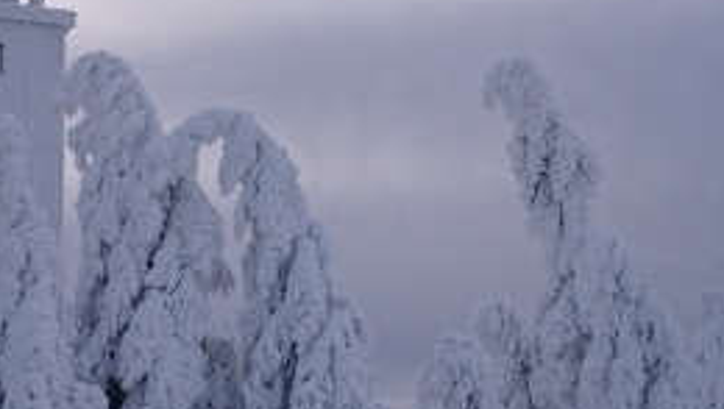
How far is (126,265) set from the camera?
19.5 m

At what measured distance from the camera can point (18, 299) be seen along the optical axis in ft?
57.0

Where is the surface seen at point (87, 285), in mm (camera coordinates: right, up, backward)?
(-4926, -1452, -20066)

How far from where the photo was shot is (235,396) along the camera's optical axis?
828 inches

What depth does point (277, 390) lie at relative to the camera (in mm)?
18903

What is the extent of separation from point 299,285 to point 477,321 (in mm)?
9867

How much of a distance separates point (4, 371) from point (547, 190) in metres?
11.6

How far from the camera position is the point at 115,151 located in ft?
66.5

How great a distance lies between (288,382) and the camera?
1912 centimetres

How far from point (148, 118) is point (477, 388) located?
7.69 metres

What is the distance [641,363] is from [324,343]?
7.22 metres

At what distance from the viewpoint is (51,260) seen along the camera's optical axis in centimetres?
1799

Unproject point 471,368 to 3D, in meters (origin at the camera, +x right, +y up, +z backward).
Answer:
(1.95, -2.95, -20.61)

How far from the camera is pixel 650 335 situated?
22.6m

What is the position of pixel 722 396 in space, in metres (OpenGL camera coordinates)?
(8.67, -4.64, -28.18)

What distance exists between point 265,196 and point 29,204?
3980 mm

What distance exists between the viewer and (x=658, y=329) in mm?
22450

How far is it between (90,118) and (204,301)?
4018mm
